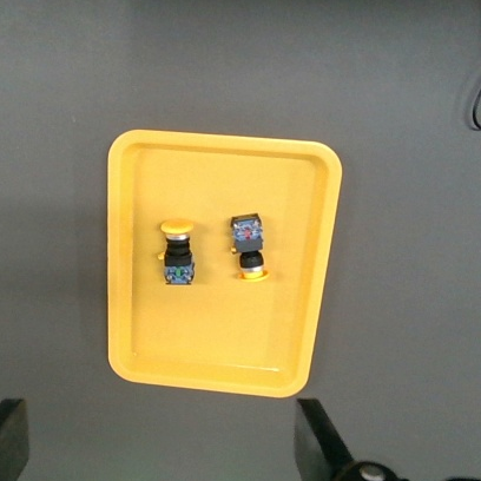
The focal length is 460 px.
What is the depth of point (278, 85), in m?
0.511
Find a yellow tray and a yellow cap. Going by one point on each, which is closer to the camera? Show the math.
Yellow tray: at (222, 334), depth ≈ 61.6 cm
Yellow cap: at (175, 225), depth ≈ 55.0 cm
Comparison: 55.0 < 61.6
Closer: yellow cap
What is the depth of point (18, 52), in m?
0.529
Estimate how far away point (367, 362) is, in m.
0.608
